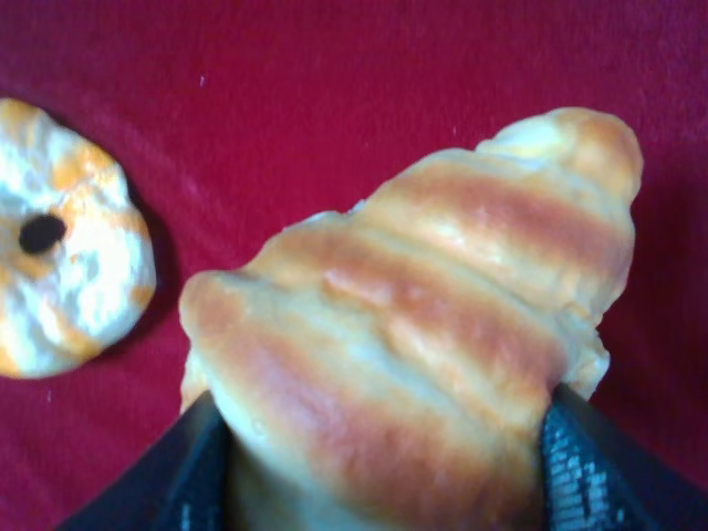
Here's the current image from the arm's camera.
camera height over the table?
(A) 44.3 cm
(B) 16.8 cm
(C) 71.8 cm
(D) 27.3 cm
D

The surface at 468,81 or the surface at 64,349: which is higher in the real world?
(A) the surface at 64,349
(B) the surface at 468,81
A

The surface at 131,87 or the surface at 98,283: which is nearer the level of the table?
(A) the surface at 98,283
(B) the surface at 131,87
B

